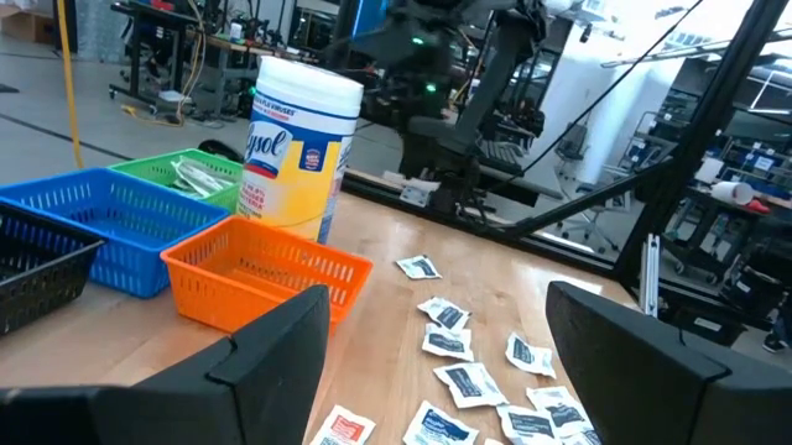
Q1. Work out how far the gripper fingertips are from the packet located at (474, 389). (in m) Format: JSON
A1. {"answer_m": 0.273}

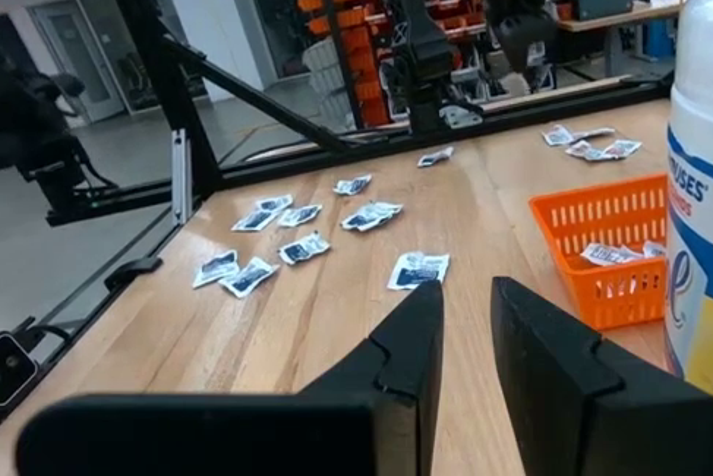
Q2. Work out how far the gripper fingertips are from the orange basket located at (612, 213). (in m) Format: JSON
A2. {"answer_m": 0.303}

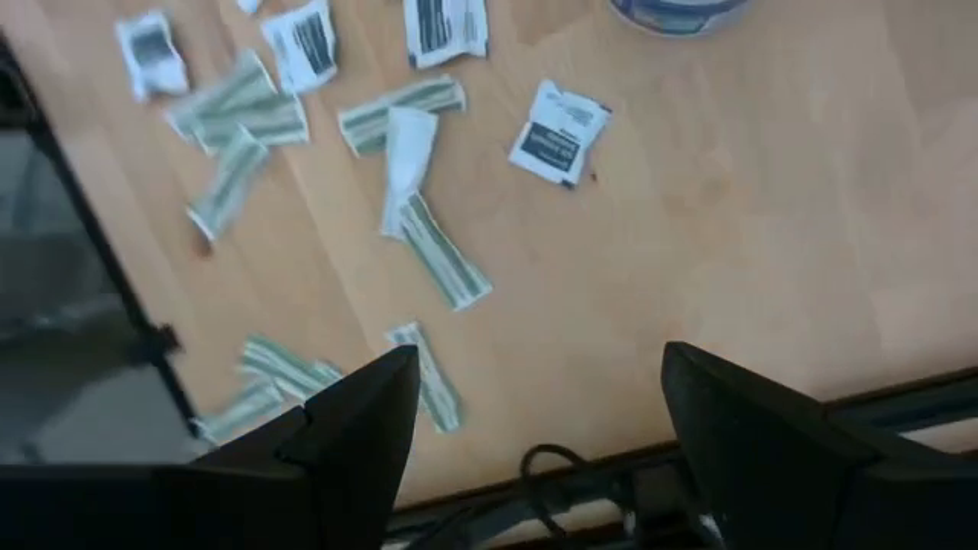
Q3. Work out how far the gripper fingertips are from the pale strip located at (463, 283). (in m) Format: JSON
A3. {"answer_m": 0.243}

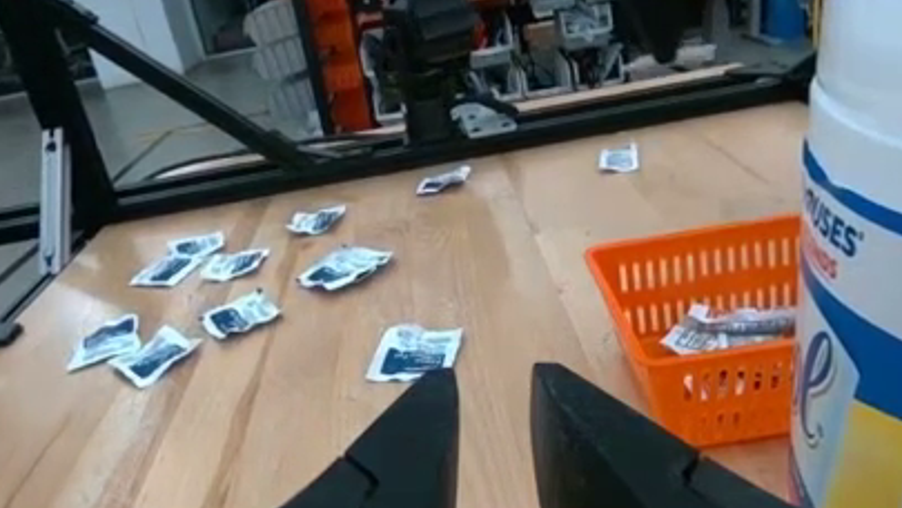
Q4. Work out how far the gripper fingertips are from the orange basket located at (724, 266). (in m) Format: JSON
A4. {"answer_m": 0.305}

